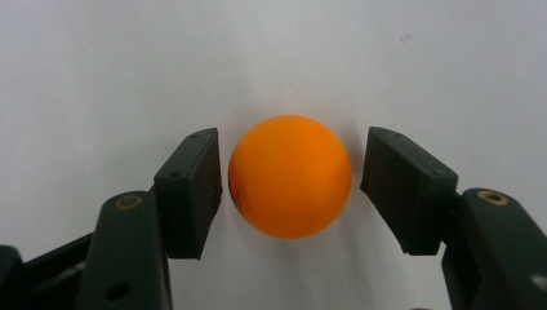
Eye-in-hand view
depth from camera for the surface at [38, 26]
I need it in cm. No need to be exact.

11

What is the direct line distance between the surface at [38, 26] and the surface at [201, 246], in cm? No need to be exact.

11

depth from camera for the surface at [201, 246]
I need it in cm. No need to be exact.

7

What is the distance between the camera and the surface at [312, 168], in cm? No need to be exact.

8

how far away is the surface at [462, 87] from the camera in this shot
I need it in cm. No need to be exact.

11

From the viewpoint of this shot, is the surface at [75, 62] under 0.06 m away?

No.

